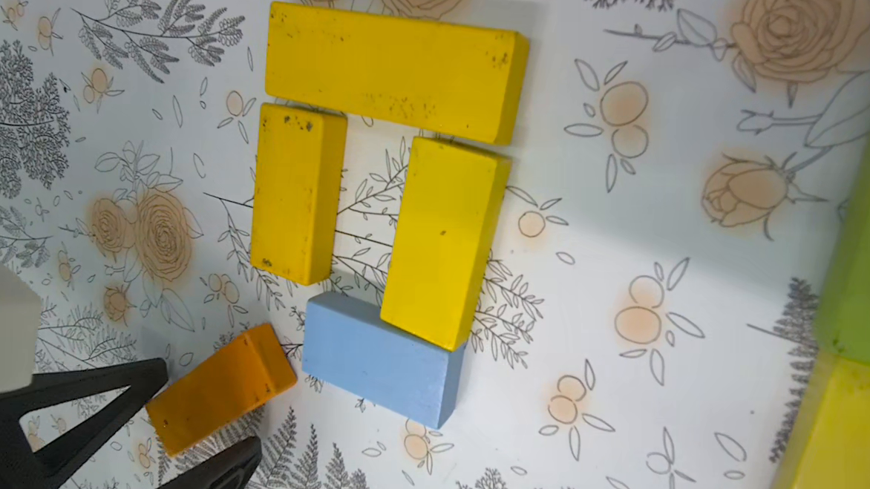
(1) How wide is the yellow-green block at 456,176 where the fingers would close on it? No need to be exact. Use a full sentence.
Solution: The physical width of the yellow-green block at 456,176 comes out to 31 millimetres.
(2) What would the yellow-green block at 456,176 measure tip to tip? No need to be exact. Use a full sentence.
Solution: Taking its longest dimension, the yellow-green block at 456,176 measures about 60 millimetres.
